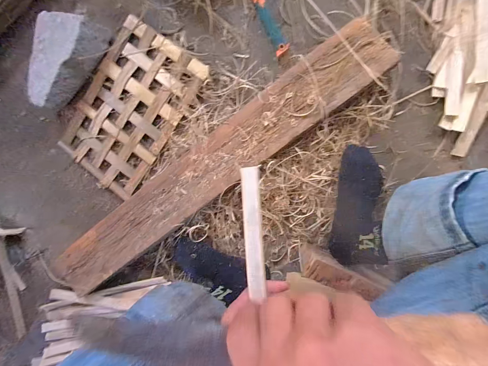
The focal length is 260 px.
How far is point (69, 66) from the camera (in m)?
0.543
